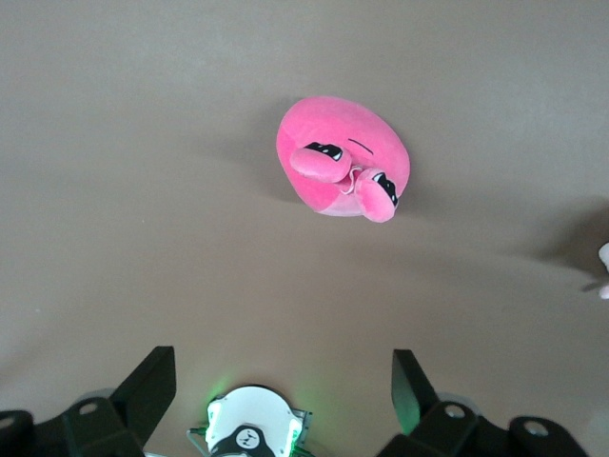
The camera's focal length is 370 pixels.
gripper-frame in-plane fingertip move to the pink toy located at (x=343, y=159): Right 0.048 meters and up 0.118 meters.
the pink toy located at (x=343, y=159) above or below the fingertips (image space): Above.
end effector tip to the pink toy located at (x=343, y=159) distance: 0.257 meters.
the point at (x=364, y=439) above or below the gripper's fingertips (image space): Below.
